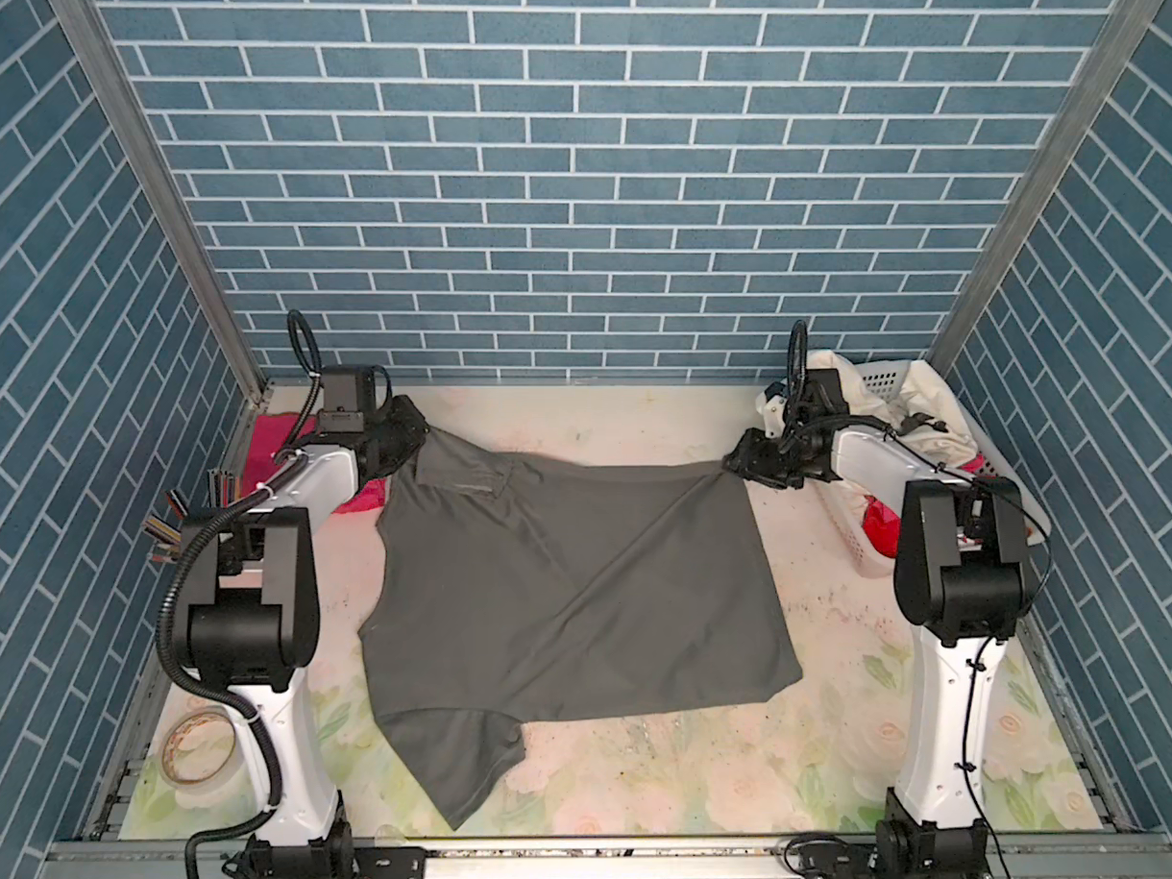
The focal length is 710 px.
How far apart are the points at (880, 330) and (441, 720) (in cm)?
92.6
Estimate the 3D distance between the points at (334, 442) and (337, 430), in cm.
5.5
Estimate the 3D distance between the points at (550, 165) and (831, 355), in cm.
51.0
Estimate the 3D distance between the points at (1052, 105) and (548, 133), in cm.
64.9
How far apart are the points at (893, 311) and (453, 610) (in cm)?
85.0
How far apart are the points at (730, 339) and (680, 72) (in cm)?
45.8
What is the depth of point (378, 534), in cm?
103.4
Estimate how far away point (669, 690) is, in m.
0.878
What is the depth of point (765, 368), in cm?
125.3
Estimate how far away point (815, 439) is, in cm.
82.1
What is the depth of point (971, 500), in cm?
63.4
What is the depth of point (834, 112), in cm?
91.0
